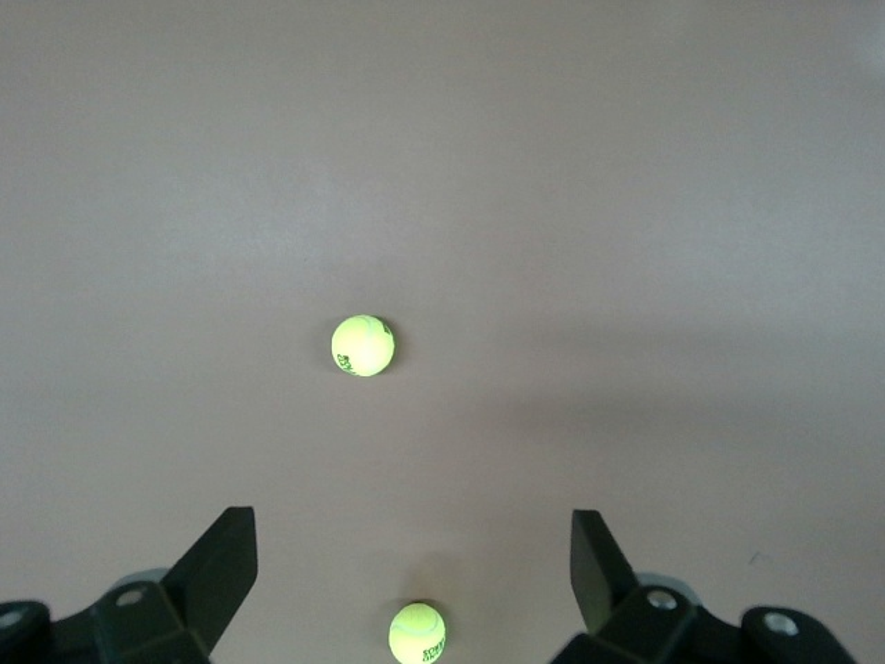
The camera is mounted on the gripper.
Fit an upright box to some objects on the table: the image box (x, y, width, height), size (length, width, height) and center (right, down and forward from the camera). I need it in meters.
- yellow tennis ball: [332, 314, 62, 62], [0.064, 0.063, 0.053], [-0.087, 0.013, 0.605] m

